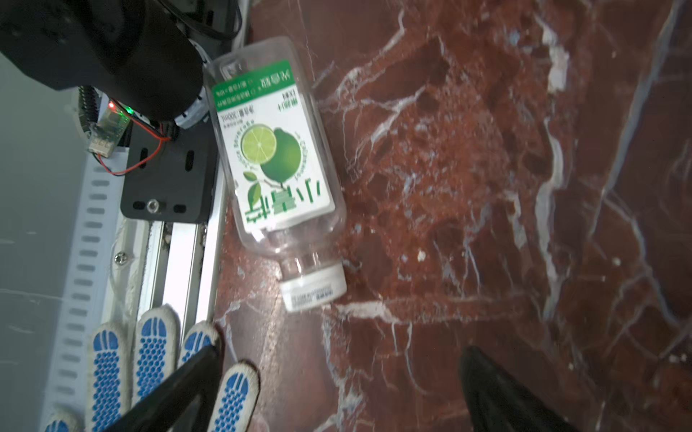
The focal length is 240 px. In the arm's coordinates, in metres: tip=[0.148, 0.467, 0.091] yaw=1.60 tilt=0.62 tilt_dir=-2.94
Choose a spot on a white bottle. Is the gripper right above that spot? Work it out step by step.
White bottle: at (289, 206)
Where the gripper would land: (348, 310)
Error right in the image ≈ -0.030 m
Error up in the image ≈ 0.063 m
Image right, in the arm's axes = (cos(yaw), sin(yaw)) = (cos(1.60), sin(1.60)) = (-0.029, 1.000)
Image up, in the arm's axes = (-sin(yaw), cos(yaw)) = (-1.000, -0.029)
Move = error right * image right + error up * image up = -0.030 * (-0.029, 1.000) + 0.063 * (-1.000, -0.029) = (-0.062, -0.032) m
Goal = tip + move = (0.148, 0.467) + (-0.062, -0.032) = (0.086, 0.435) m
Length of the move = sqrt((-0.062)^2 + (-0.032)^2) = 0.070 m
Lined up (within 0.02 m)? 0.070 >= 0.02, so no
